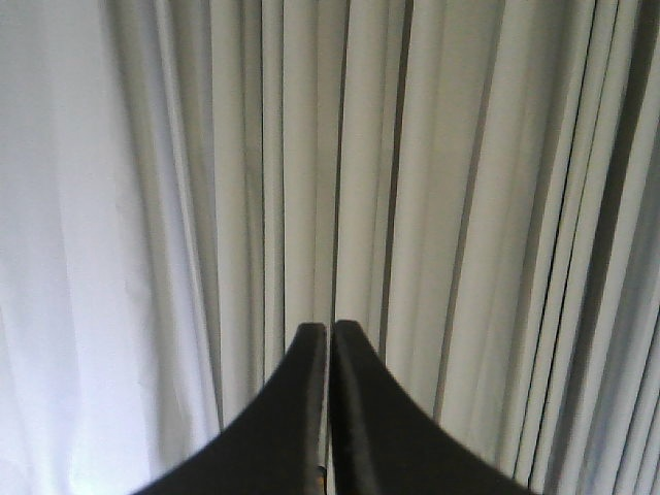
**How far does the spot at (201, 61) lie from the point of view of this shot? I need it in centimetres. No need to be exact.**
Roughly 90 centimetres.

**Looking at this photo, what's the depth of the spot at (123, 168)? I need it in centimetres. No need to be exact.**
Estimated at 86 centimetres.

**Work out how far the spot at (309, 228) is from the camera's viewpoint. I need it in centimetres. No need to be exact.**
Roughly 96 centimetres.

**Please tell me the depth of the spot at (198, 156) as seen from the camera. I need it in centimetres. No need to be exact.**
Looks like 94 centimetres.

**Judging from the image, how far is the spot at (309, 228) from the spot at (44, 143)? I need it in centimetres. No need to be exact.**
Best guess: 47 centimetres.

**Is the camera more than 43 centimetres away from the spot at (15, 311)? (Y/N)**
Y

